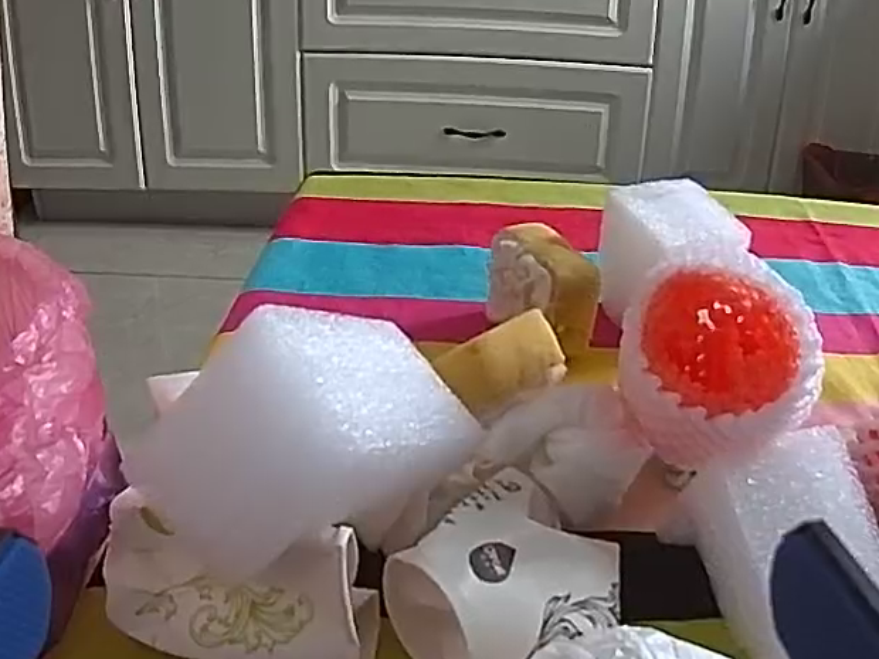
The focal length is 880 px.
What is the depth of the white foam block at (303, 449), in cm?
23.6
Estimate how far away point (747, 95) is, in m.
1.758
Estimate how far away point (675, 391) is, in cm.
26.6
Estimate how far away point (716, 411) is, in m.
0.259
